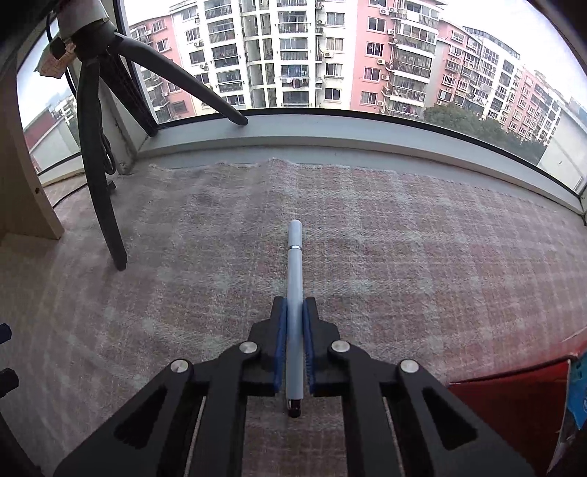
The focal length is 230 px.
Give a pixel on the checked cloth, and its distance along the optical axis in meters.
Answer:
(421,238), 0.152 meters

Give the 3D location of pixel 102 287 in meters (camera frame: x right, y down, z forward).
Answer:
(-0.162, 0.036, 0.136)

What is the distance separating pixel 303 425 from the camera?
9.1cm

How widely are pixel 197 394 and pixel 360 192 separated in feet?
0.577

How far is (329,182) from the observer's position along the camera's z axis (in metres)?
0.186

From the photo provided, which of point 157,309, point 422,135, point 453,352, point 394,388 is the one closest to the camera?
point 394,388

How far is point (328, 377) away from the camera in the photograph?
6.7 centimetres

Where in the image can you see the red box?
[506, 396]

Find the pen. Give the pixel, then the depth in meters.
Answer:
(294, 294), 0.126 meters

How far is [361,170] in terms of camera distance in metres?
0.194

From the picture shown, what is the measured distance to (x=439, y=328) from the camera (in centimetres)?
11.5

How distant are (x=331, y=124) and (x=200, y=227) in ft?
0.541

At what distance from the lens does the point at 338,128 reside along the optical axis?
0.684ft

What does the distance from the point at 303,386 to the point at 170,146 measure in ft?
0.877

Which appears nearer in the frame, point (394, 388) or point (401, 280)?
point (394, 388)

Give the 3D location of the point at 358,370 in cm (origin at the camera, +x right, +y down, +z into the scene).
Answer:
(2.2, 4.2, 6.6)

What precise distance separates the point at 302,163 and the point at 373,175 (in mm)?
66

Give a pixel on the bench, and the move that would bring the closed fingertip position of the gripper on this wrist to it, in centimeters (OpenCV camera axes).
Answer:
[404, 257], offset (7.5, -2.8, 1.5)

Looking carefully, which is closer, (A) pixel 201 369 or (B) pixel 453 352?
(A) pixel 201 369

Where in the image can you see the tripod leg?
(99, 191)

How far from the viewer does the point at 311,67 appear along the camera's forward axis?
18.1cm

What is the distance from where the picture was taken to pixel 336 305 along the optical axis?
0.422 ft
